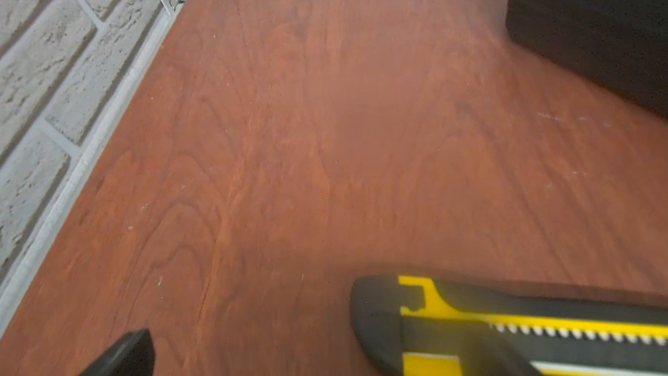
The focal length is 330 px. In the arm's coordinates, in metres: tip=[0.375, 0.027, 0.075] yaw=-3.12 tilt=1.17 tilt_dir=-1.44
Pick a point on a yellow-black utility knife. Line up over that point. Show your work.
Yellow-black utility knife: pixel (561, 349)
Going straight down, the gripper lands at: (346, 373)
Error right in the picture: about 0.081 m
Error up in the picture: about 0.002 m
Picture right, in the arm's axes = (cos(yaw), sin(yaw)) = (cos(-3.12), sin(-3.12)) = (-1.000, -0.022)
Picture up, in the arm's axes = (-sin(yaw), cos(yaw)) = (0.022, -1.000)
Move = error right * picture right + error up * picture up = 0.081 * (-1.000, -0.022) + 0.002 * (0.022, -1.000) = (-0.081, -0.004) m
Target = tip + move = (0.375, 0.027) + (-0.081, -0.004) = (0.294, 0.023) m
Length of the move = sqrt((-0.081)^2 + (-0.004)^2) = 0.081 m
Lined up before the move (within 0.02 m)? 0.081 >= 0.02, so no
